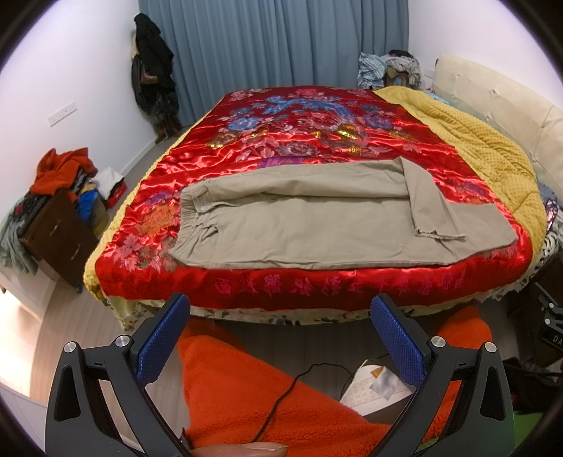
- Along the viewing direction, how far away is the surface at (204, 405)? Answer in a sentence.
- Along the camera's viewing axis, the surface at (204, 405) is 21.9 centimetres out.
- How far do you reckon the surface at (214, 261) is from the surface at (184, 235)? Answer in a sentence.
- The Euclidean distance from the surface at (214, 261) to the surface at (184, 235) measures 11.1 centimetres.
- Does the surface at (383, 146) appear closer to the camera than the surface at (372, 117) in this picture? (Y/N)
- Y
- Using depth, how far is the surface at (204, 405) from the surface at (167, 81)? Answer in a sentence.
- The distance separating the surface at (204, 405) and the surface at (167, 81) is roughly 298.0 centimetres.
